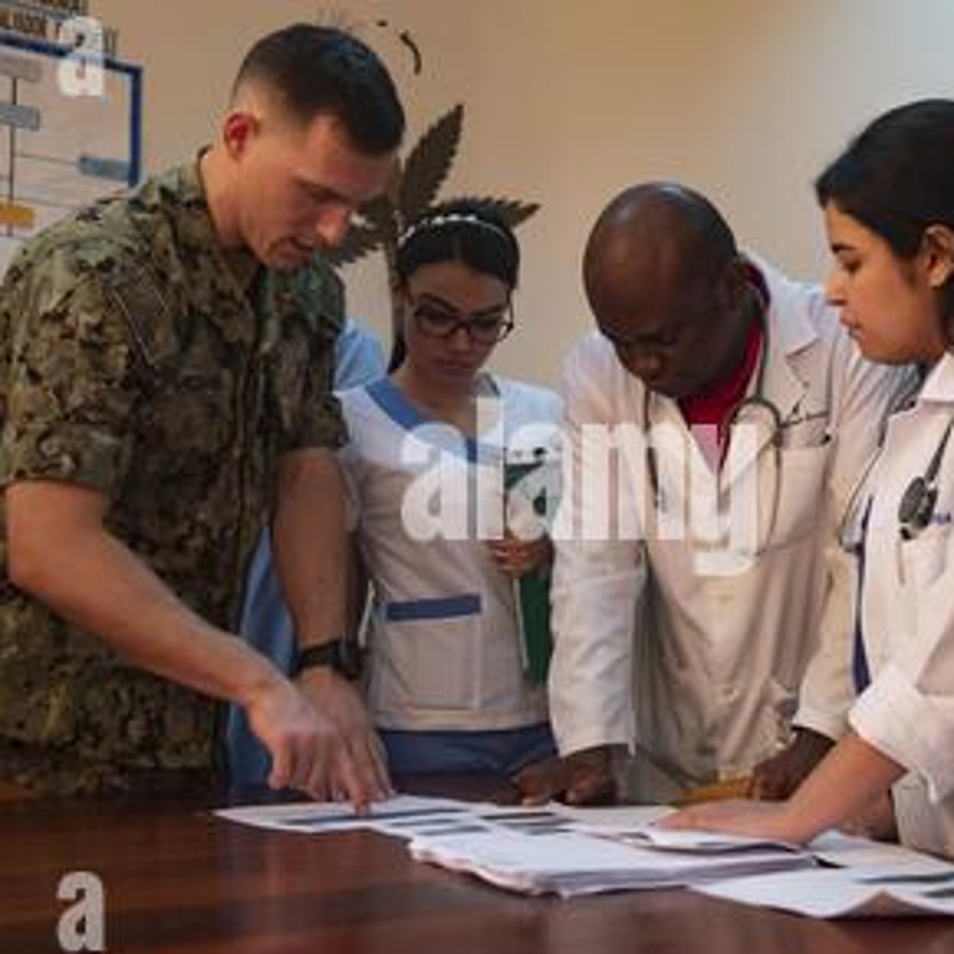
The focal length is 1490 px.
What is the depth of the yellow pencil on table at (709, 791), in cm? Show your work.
Edge pixels: (677, 798), (756, 787)
Real size ≈ 8.9 cm
Size in the image = √((756 - 677)² + (798 - 787)²) = 80 px
Distance from the camera = focal length × real size / size in the image = 1490 × 8.9 / 80 = 165.8 cm
